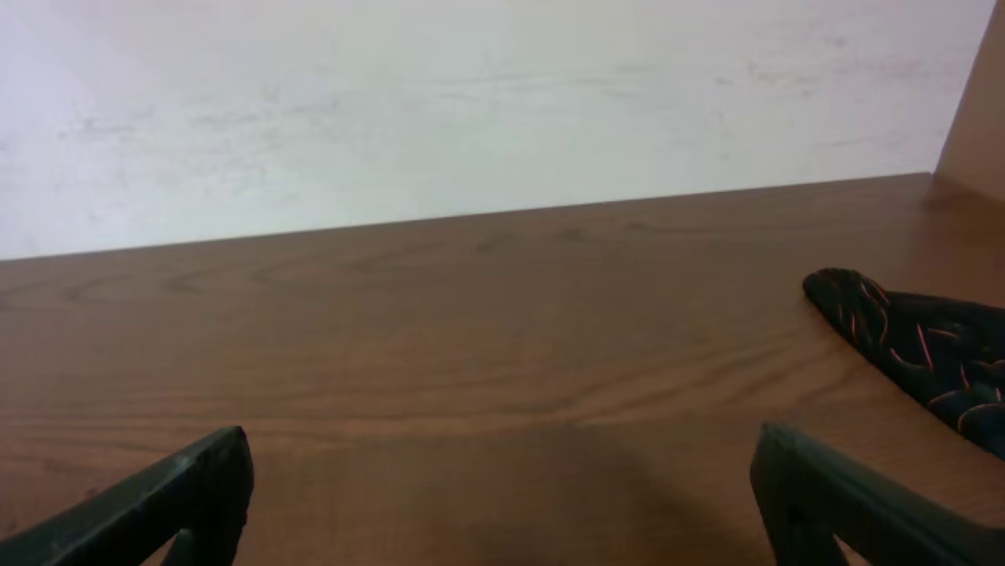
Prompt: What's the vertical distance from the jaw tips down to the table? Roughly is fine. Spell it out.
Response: Seven inches

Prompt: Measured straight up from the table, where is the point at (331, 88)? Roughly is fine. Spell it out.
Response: Six inches

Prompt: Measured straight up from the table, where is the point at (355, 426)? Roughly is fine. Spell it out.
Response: Zero inches

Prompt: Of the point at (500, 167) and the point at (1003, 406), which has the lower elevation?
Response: The point at (1003, 406)

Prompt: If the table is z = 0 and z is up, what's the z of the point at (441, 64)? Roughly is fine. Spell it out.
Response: Seven inches

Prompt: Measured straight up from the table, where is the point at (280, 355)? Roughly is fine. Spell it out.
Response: Zero inches

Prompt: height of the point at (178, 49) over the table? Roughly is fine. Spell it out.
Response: Eight inches

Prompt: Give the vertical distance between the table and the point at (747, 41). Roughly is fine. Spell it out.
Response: Seven inches

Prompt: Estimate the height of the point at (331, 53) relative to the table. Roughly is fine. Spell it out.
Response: Eight inches

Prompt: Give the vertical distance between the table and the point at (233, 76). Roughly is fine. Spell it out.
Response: Seven inches

